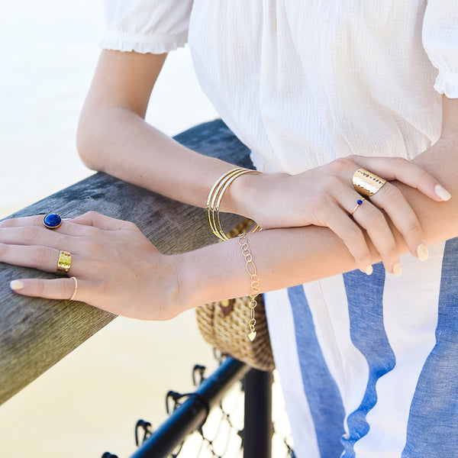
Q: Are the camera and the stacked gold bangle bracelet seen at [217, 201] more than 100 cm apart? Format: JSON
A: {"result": false}
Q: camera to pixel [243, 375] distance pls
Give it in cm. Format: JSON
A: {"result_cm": 101.4}
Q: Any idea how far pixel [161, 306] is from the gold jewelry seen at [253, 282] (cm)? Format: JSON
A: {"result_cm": 7.9}
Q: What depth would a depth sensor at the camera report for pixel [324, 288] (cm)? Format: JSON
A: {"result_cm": 89.3}
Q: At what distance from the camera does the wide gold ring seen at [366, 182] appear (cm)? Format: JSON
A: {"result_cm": 71.9}
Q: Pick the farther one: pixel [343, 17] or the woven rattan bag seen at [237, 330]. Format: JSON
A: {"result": "woven rattan bag seen at [237, 330]"}
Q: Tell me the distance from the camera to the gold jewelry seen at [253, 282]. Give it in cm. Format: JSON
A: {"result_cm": 72.7}
